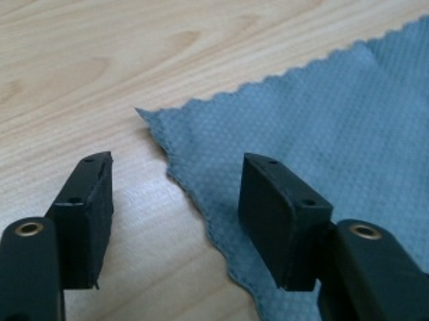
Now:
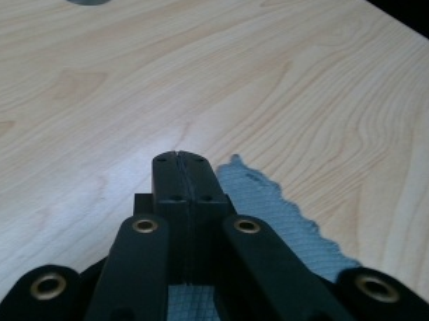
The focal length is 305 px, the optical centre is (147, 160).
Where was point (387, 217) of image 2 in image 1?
out of view
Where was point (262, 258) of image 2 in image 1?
on the gripper
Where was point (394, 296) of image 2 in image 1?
on the gripper
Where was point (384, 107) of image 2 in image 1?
out of view
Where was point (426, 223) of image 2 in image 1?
out of view
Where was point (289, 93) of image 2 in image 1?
out of view
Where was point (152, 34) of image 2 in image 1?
out of view
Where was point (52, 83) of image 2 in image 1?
out of view
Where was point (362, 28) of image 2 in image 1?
out of view
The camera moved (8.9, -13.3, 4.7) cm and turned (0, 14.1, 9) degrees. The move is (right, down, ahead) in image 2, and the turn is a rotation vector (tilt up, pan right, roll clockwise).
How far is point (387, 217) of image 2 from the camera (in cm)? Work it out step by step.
In image 1: out of view, so can't triangulate
Estimated depth: about 17.8 cm
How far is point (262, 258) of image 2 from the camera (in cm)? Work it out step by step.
In image 1: it moves with the camera, so can't triangulate
Estimated depth: about 6.1 cm
